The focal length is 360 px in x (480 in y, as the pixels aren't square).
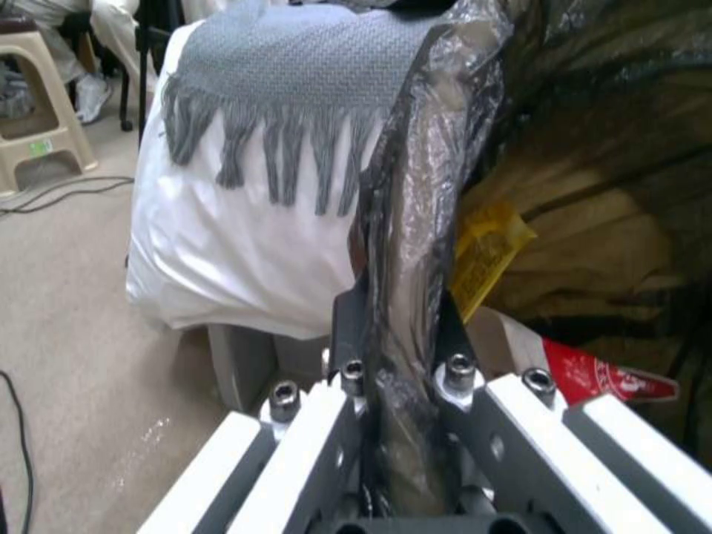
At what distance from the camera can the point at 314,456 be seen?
0.079m

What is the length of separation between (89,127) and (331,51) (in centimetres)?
198.3

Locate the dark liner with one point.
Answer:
(415, 223)

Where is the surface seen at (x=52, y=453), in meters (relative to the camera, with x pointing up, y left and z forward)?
(-0.250, 0.549, 0.650)

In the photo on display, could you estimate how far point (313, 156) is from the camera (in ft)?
1.406

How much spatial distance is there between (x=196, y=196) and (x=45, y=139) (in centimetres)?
130.2

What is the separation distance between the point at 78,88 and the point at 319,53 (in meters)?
2.029

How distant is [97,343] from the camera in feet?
2.741

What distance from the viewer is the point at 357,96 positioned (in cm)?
39.8

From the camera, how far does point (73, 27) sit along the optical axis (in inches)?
69.08

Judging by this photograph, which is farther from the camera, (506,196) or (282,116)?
(282,116)

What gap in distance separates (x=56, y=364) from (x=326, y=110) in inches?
31.03

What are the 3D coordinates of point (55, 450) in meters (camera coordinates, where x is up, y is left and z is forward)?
(-0.248, 0.547, 0.654)

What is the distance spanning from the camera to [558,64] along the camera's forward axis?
5.91 inches

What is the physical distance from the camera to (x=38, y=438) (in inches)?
26.35

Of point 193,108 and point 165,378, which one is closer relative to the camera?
point 193,108

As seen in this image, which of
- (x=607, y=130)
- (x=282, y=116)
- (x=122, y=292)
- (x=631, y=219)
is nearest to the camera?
(x=607, y=130)

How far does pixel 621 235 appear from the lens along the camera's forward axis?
203mm
